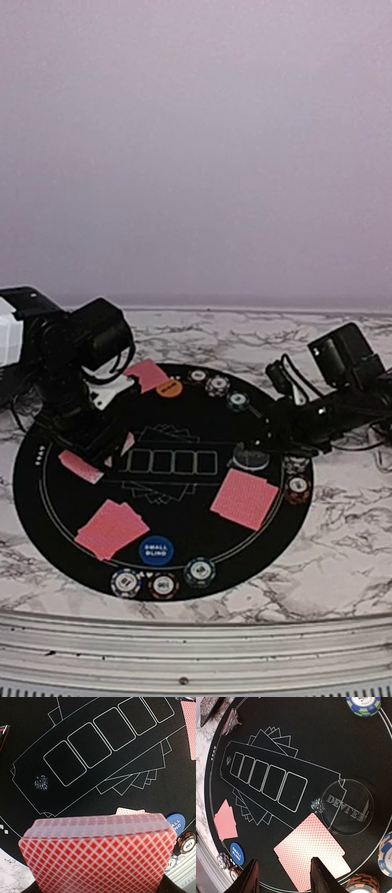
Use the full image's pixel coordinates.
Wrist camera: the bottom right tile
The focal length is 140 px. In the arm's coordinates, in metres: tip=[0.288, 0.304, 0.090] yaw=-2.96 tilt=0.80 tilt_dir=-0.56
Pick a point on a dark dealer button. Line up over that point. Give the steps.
Dark dealer button: pixel (348, 805)
Going straight down, the gripper lands at: (324, 840)
Offset right in the picture ≈ 0.029 m
Offset up in the picture ≈ 0.041 m
Picture right, in the arm's axes = (cos(yaw), sin(yaw)) = (cos(-2.96), sin(-2.96)) = (-0.984, -0.181)
Picture up, in the arm's axes = (-sin(yaw), cos(yaw)) = (0.181, -0.984)
Move = offset right × picture right + offset up × picture up = 0.029 × (-0.984, -0.181) + 0.041 × (0.181, -0.984) = (-0.021, -0.046) m
Target = tip + move = (0.288, 0.304) + (-0.021, -0.046) = (0.267, 0.258) m
Distance to move = √((-0.021)² + (-0.046)²) = 0.051 m
Already lined up (within 0.02 m)? 0.051 ≥ 0.02, so no
